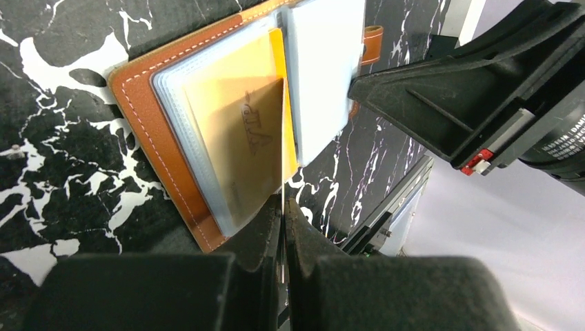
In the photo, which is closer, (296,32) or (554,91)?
(296,32)

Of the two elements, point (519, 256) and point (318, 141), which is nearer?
point (318, 141)

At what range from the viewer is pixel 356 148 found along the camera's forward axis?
27.6 centimetres

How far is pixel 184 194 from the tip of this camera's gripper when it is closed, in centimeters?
4.7

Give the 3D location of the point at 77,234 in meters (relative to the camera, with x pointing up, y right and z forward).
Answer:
(-0.024, -0.075, 0.105)

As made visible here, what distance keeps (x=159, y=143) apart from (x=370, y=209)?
1.067ft

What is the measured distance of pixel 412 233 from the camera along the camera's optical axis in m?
0.69

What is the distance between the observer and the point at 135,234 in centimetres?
12.4

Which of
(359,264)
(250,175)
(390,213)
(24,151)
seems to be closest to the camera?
(359,264)

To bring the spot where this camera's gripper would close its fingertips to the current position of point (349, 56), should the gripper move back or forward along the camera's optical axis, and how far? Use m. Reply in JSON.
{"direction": "forward", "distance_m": 0.032}

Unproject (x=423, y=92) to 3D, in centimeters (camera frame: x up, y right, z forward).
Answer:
(4.9, 8.7, 18.9)

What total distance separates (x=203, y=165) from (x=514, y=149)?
17.9 cm

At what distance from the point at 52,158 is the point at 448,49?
14.37 inches

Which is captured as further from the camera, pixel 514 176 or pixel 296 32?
pixel 514 176

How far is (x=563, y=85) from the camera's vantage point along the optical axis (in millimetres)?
164

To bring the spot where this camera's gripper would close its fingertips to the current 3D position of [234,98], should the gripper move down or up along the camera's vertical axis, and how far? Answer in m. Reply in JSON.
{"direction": "up", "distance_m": 0.047}

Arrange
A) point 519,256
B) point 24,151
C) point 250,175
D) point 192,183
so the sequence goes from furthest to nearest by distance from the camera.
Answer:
point 519,256 → point 250,175 → point 192,183 → point 24,151

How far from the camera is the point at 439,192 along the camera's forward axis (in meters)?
0.60

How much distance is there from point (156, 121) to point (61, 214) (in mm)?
44

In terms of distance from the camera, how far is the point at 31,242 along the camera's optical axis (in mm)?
94

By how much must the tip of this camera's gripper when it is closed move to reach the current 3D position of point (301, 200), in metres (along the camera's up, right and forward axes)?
(-0.007, 0.014, 0.080)

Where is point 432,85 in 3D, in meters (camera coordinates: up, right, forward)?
(0.052, 0.091, 0.186)

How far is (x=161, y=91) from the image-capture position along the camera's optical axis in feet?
0.32

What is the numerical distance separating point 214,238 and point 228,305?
0.403ft

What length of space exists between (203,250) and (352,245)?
0.27m

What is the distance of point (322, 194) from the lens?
25.5cm

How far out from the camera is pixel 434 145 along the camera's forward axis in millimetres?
198
